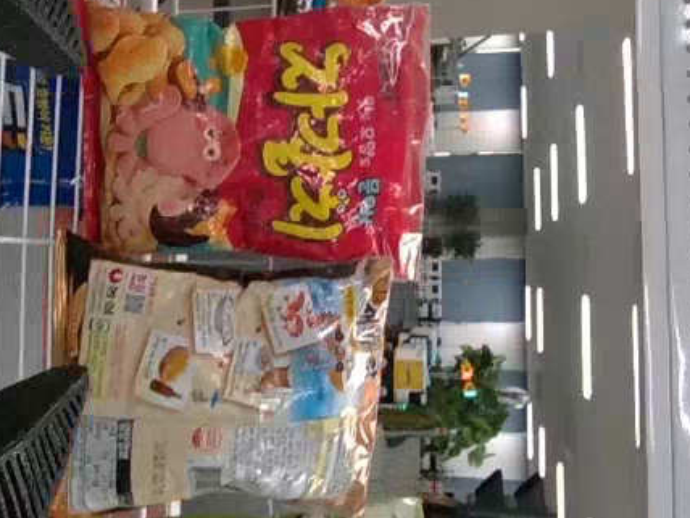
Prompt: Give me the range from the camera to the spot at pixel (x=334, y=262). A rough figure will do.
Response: 0.41 m

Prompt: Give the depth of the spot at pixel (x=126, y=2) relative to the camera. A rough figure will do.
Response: 0.47 m

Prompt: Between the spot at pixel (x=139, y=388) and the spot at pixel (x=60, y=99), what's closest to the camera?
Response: the spot at pixel (x=139, y=388)

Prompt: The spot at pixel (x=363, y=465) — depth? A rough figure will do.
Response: 0.41 m

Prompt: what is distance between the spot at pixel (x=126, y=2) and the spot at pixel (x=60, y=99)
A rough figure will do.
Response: 0.11 m

